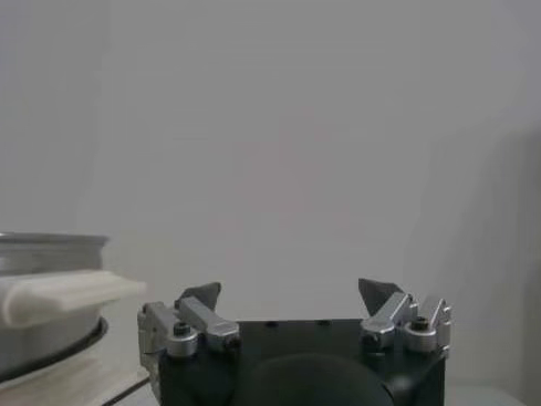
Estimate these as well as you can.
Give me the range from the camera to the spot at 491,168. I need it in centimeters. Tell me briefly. The spot at 491,168 lies at roughly 61.7 centimeters from the camera.
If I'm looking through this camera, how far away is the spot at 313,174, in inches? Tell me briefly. In this image, the depth of the spot at 313,174 is roughly 24.3 inches.
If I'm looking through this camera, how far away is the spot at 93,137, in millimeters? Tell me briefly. Seen from the camera, the spot at 93,137 lies at a depth of 627 millimeters.
